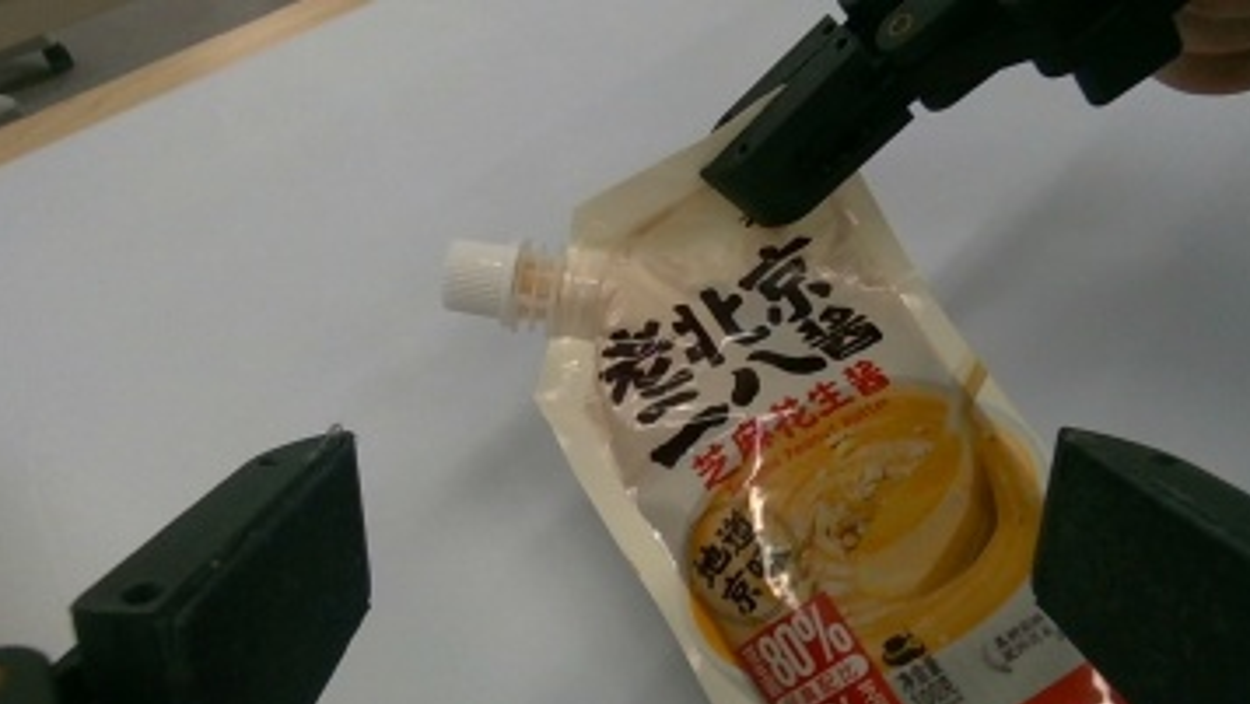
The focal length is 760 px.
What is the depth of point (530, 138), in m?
0.311
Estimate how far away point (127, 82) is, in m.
0.403
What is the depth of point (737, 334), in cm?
17.2
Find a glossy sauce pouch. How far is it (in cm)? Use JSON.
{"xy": [803, 453], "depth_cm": 16.0}
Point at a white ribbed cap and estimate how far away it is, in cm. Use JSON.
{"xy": [477, 260], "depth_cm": 17.7}
